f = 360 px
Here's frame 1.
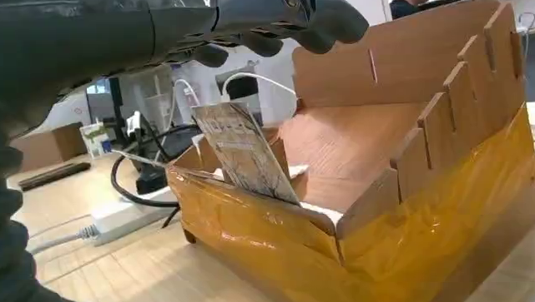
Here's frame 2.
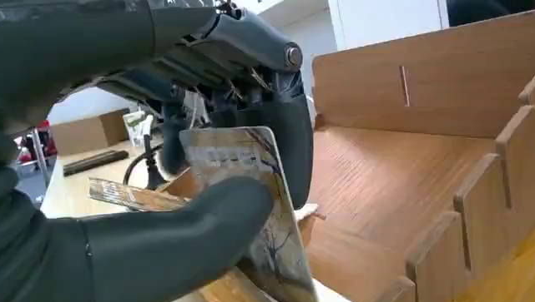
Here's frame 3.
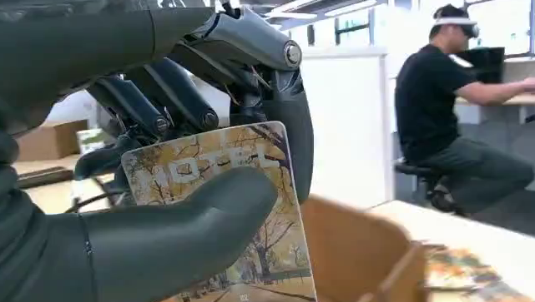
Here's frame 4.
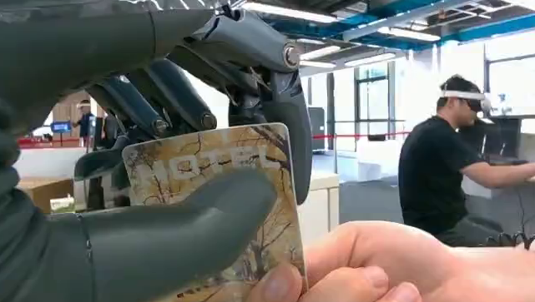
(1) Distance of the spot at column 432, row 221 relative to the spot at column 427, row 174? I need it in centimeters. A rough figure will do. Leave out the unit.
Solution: 22
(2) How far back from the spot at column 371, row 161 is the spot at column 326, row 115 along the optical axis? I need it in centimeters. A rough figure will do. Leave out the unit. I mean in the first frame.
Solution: 8
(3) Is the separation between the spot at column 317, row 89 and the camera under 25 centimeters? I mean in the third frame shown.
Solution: no
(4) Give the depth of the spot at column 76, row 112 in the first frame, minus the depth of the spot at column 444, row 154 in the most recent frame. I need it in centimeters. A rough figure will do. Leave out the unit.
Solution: -21
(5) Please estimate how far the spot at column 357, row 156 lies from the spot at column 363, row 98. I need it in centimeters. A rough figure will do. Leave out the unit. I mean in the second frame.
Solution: 4
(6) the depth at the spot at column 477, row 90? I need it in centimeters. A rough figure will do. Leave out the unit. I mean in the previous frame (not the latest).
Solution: 162
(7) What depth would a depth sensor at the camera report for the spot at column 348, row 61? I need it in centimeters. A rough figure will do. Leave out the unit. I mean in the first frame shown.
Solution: 27
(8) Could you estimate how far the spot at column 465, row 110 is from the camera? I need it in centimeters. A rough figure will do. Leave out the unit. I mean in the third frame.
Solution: 240
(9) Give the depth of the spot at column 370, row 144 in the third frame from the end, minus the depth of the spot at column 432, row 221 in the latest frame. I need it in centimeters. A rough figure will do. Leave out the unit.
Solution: -148
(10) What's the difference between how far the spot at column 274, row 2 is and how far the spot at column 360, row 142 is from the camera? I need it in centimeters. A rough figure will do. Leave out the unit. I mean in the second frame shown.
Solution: 30
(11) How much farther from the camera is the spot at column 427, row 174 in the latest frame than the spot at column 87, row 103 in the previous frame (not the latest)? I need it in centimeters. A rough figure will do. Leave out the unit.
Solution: 27
